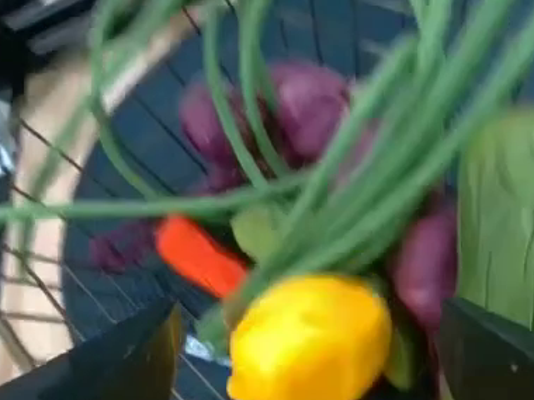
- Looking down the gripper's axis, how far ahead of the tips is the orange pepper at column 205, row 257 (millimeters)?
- 144 mm
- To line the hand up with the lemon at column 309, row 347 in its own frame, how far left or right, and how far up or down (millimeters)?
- Right 5 mm, down 38 mm
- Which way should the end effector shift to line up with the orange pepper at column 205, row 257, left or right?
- Left
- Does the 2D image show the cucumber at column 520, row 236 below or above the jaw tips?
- Above
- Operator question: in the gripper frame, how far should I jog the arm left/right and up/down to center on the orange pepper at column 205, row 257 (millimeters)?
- Left 45 mm, down 47 mm
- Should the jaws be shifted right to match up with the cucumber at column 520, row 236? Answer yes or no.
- Yes
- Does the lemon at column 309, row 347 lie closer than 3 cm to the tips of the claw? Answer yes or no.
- No
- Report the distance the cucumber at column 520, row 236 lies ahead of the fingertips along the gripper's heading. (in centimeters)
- 1.5 cm
